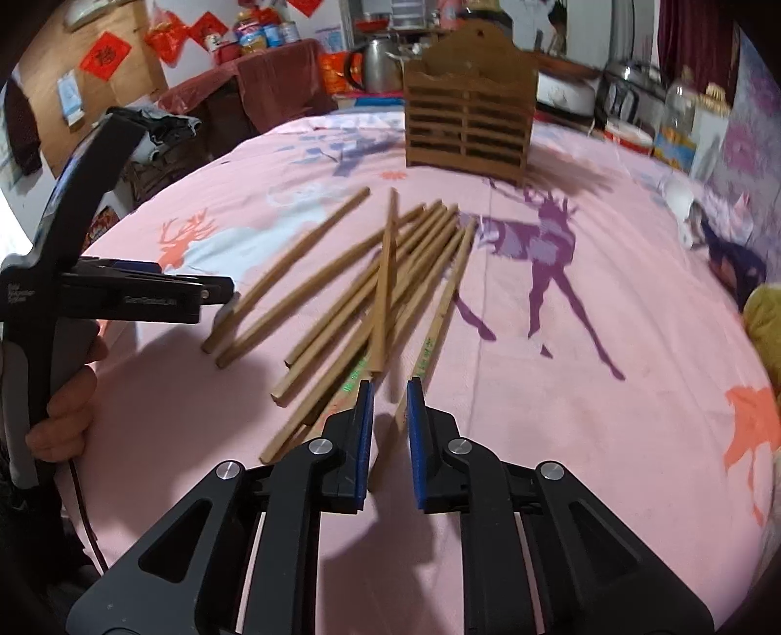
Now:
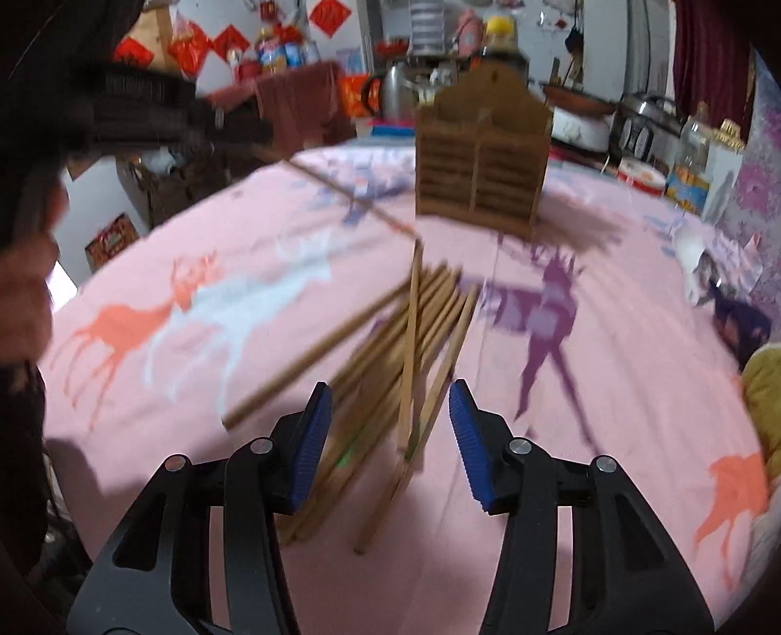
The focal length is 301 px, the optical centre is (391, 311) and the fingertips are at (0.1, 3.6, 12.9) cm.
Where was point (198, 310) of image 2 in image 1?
[191, 262]
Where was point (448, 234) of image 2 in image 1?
[440, 179]
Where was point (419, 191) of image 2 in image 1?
[409, 140]
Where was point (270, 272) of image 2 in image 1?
[263, 221]
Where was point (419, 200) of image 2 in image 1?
[409, 150]
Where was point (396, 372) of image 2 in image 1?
[399, 295]
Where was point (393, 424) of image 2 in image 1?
[402, 343]
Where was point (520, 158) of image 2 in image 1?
[507, 106]
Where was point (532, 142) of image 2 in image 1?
[520, 90]
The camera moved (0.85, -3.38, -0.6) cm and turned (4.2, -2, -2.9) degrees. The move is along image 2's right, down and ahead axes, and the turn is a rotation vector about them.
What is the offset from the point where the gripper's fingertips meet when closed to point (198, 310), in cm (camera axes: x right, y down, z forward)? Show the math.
Same point in image 1: (191, 262)
Lens distortion: too large to triangulate
Estimated depth ≈ 23.3 cm
Right of the camera ≈ -17.4 cm
Down from the camera ≈ -0.1 cm
From the fingertips = (right, down, depth) - fingertips = (-17.4, -0.1, 23.3) - (0.1, 3.6, 12.9) = (-17.5, -3.7, 10.4) cm
If I closed now, would that point be between the fingertips? no
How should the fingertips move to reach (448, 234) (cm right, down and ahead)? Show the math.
Same point in image 1: (440, 179)
Lens distortion: too large to triangulate
Estimated depth ≈ 31.0 cm
Right of the camera ≈ 6.1 cm
Down from the camera ≈ -8.2 cm
From the fingertips = (right, down, depth) - fingertips = (6.1, -8.2, 31.0) - (0.1, 3.6, 12.9) = (6.0, -11.8, 18.1) cm
If I closed now, would that point be between the fingertips? no
